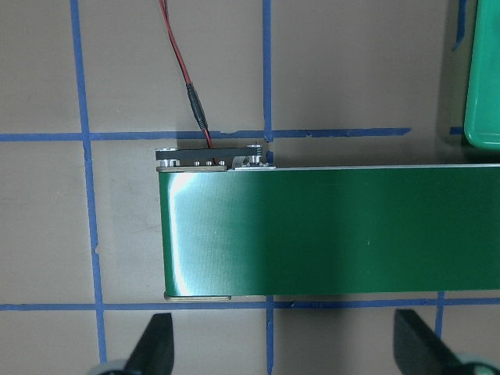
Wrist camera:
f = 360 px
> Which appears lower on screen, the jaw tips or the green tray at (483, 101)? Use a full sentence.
In the image, the jaw tips appear lower than the green tray at (483, 101).
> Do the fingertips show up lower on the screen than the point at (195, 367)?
No.
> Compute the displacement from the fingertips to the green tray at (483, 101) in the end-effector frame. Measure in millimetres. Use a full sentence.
The move that takes the tool tip to the green tray at (483, 101), in its own frame, is 285 mm to the right, 137 mm up and 318 mm forward.
